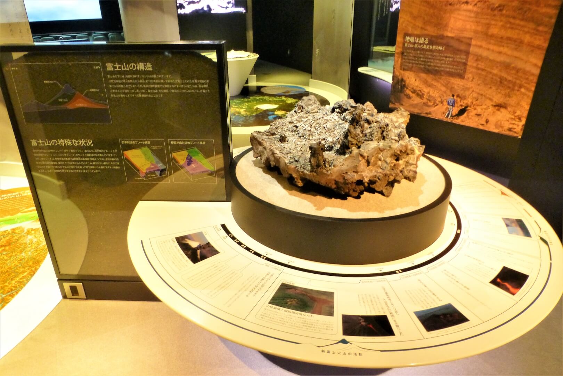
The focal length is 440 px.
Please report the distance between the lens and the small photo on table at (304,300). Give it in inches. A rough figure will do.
54 inches
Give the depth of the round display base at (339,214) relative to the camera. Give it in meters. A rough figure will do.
1.54 meters
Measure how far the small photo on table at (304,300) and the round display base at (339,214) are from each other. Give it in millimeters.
337 millimeters
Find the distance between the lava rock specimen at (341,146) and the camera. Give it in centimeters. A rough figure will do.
170 centimeters
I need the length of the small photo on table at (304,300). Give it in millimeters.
189 millimeters
